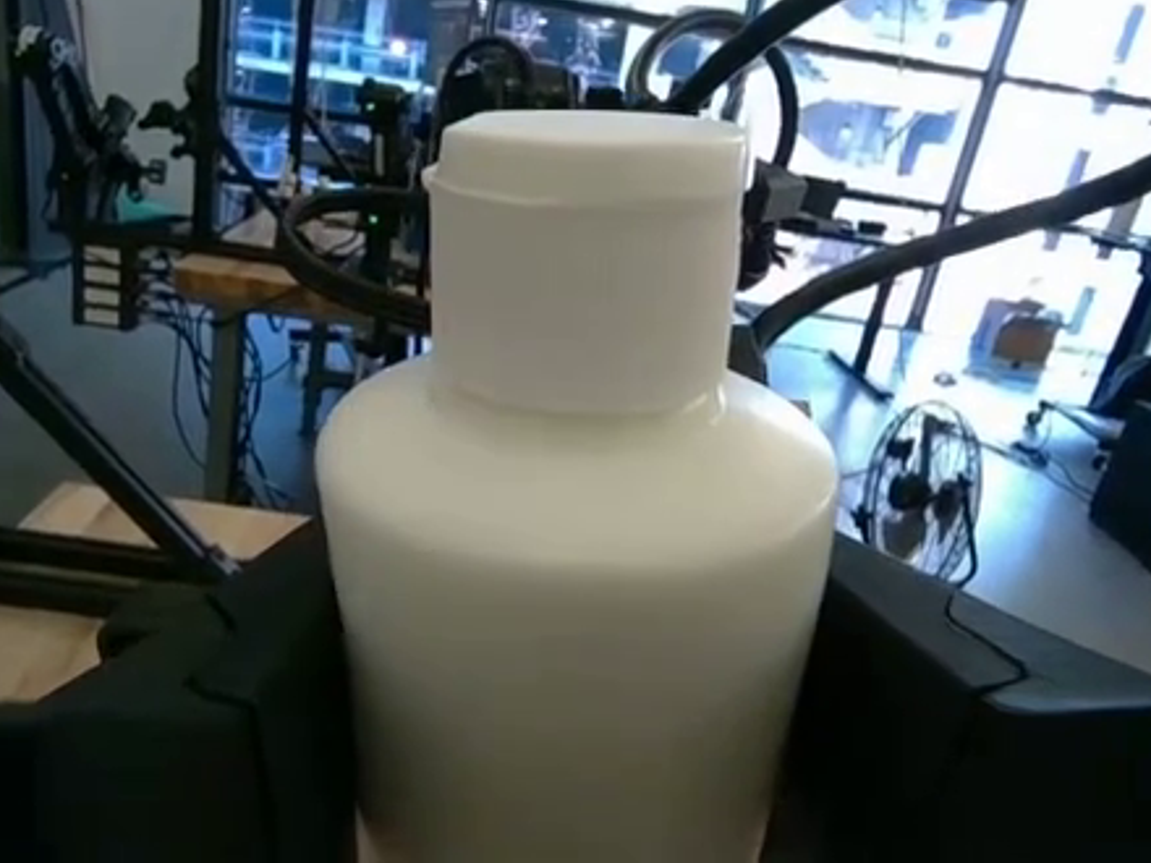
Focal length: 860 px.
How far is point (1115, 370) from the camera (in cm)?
379.1
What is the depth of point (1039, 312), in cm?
431.4
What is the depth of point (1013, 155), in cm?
456.2
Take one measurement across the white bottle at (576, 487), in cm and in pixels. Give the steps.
True size ≈ 4.4 cm
Edges: (320, 487), (835, 487)
Size in pixels = 835 − 320 = 515 px
